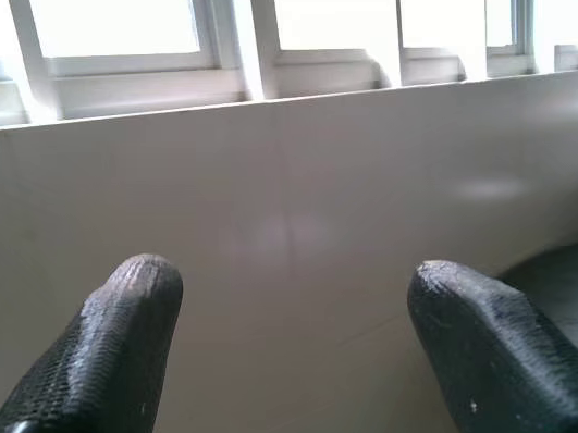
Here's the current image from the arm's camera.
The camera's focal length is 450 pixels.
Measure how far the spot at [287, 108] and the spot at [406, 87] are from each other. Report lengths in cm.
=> 15.5 centimeters
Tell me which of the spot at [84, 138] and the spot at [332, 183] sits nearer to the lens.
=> The spot at [84, 138]
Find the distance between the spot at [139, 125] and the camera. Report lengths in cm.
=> 29.9 centimeters
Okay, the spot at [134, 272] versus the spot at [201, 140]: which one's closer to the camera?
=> The spot at [134, 272]
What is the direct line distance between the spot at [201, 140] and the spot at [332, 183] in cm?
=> 13.8 centimeters
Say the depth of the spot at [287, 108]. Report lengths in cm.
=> 37.3 centimeters
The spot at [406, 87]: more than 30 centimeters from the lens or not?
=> Yes
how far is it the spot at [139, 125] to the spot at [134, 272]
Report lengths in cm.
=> 24.0 centimeters
